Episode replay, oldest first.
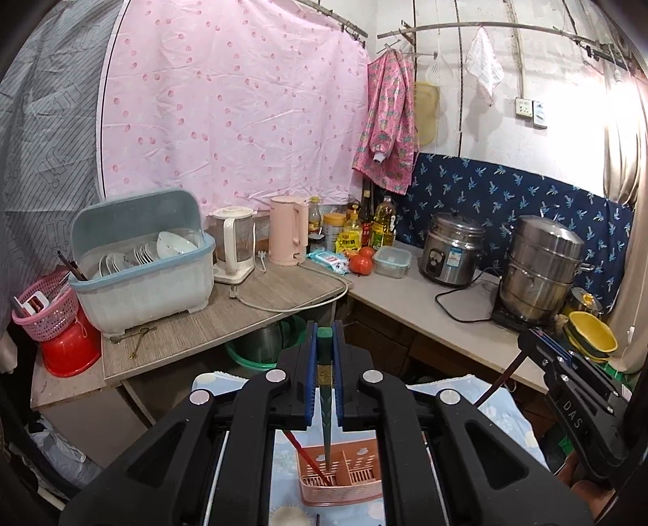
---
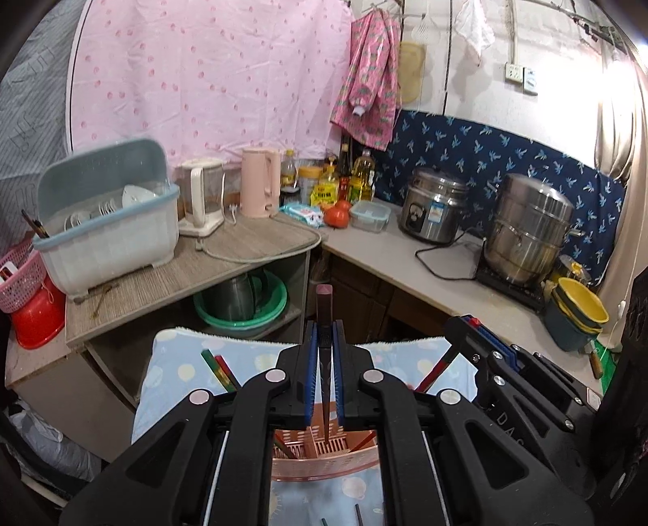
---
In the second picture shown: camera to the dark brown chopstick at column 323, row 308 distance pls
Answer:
~4.5 inches.
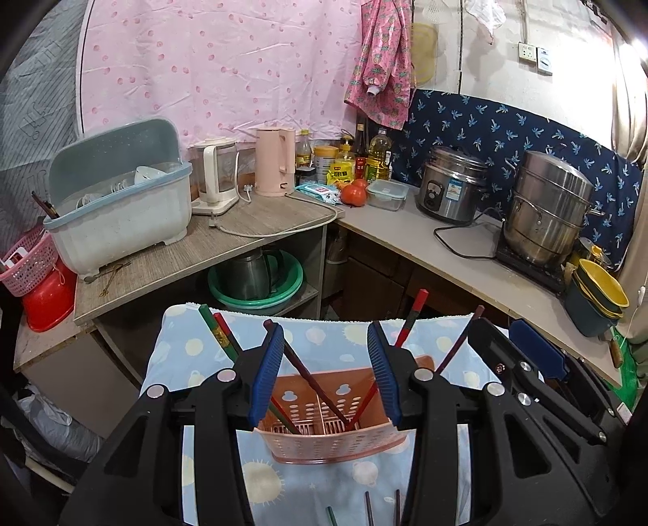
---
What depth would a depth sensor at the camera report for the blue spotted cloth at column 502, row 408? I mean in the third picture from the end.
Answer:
~15.4 inches.
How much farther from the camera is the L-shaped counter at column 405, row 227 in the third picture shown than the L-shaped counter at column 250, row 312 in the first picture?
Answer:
5.4 inches.
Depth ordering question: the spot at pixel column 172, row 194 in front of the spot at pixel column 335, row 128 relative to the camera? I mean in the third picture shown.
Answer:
Yes.
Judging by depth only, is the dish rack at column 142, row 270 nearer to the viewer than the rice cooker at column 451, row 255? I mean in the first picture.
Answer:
Yes.
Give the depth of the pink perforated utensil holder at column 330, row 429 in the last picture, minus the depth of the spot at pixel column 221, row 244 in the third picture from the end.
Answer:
-18.6 inches.
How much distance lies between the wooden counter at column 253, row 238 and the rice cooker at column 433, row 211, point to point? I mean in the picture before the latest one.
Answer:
~25.0 inches.
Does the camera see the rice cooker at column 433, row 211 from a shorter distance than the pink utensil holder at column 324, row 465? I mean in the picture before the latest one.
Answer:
No.
